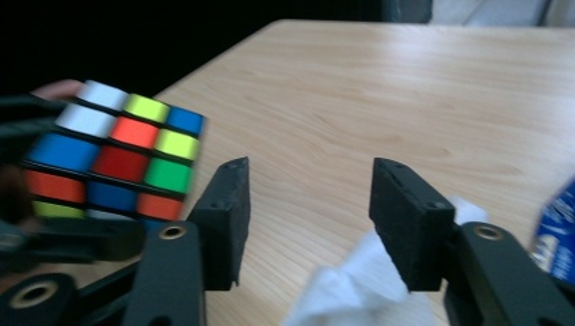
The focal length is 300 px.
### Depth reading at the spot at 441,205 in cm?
6.9

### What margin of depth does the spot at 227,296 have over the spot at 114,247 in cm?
8.0

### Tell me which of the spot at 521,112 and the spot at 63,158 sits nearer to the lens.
spot at 63,158

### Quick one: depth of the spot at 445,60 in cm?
34.7

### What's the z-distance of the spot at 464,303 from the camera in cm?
6.4

